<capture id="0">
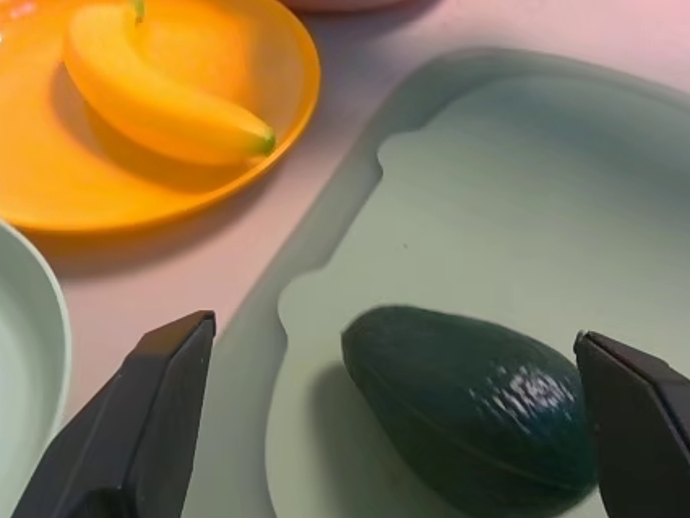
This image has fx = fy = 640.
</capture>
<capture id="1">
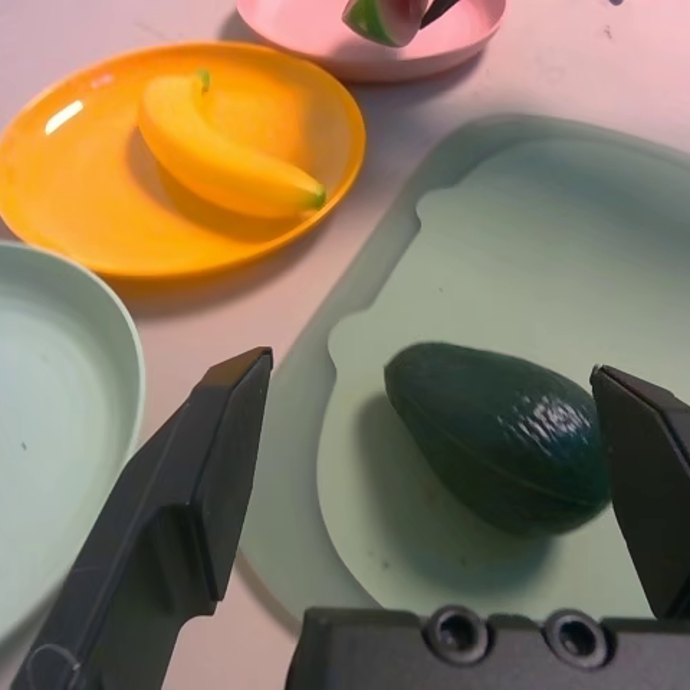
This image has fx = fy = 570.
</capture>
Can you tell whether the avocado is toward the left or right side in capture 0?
Right
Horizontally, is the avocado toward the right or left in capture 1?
Right
